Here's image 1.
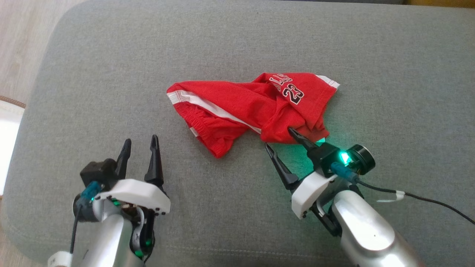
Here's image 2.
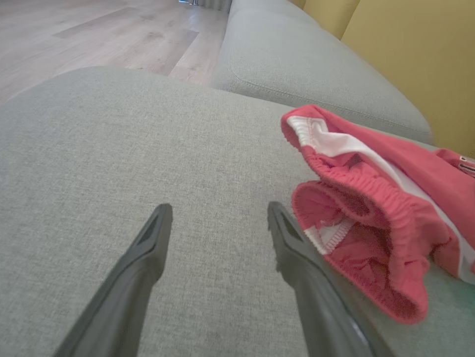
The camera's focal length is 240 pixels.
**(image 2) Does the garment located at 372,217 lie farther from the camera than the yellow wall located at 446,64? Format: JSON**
{"answer": false}

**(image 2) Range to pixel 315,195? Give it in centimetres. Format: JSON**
{"answer_cm": 15.7}

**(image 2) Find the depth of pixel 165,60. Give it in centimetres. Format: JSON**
{"answer_cm": 141.1}

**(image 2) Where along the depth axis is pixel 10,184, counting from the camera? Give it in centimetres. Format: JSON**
{"answer_cm": 15.7}

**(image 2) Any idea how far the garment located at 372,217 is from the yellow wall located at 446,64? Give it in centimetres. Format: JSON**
{"answer_cm": 81.7}

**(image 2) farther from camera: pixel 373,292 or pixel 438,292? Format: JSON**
{"answer": "pixel 438,292"}

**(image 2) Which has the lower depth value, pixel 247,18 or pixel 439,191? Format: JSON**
{"answer": "pixel 439,191"}

